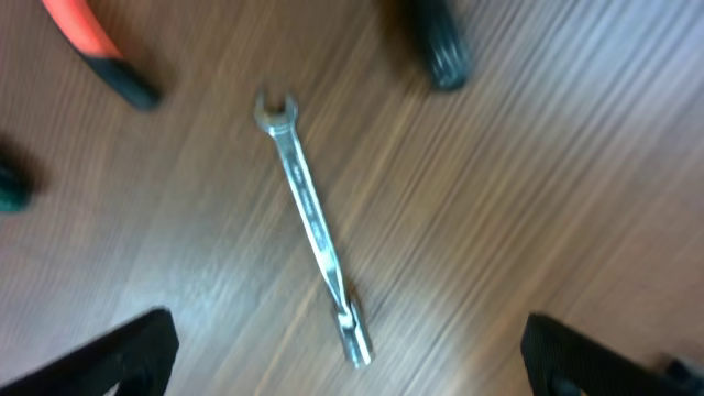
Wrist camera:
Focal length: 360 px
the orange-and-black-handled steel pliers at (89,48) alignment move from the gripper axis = 10.6 cm left and 6.6 cm up
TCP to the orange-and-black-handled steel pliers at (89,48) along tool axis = 8.3 cm
